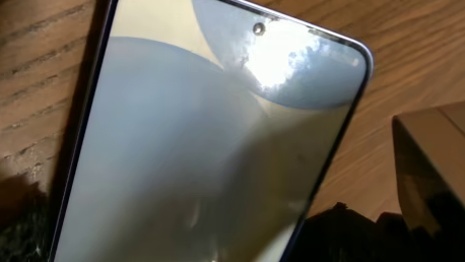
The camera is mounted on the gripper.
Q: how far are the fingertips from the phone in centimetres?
4.1

